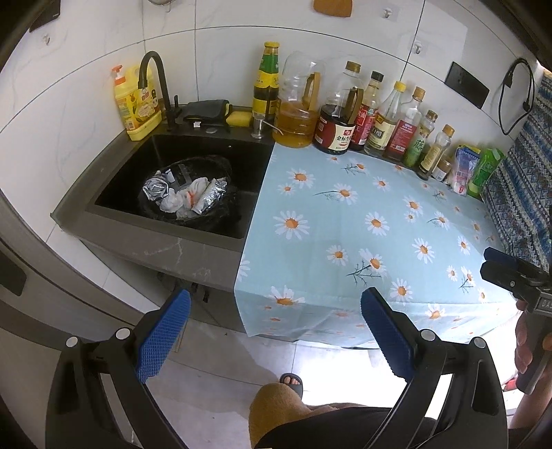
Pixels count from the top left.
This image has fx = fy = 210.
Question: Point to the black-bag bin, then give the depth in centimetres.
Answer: (221, 166), 56 centimeters

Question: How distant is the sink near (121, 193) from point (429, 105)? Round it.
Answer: 94 centimeters

